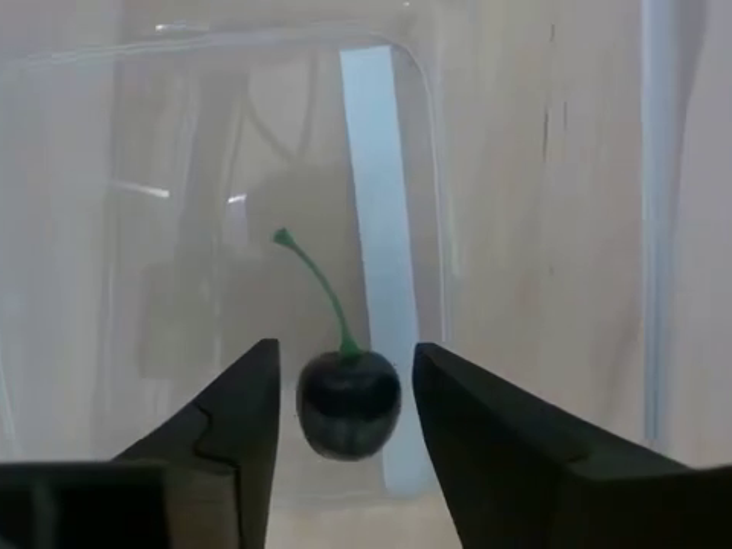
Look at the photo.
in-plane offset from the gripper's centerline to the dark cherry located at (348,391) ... Right: 1 mm, down: 3 mm
